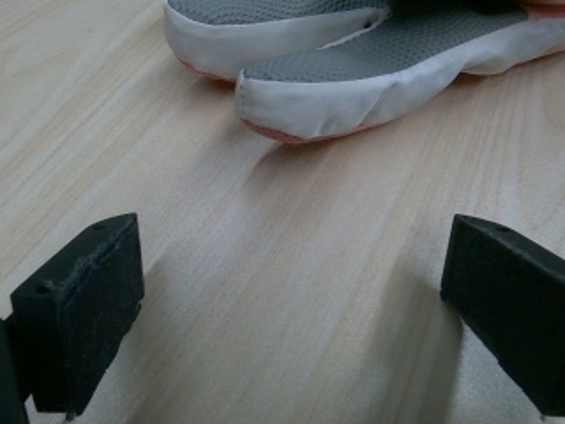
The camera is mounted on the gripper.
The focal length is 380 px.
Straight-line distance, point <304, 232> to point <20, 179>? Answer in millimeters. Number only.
91

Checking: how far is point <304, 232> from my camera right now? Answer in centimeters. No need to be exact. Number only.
11

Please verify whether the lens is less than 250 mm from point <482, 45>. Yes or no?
yes

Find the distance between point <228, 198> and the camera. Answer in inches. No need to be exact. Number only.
5

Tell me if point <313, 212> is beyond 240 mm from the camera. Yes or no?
no

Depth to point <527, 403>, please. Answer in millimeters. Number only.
96

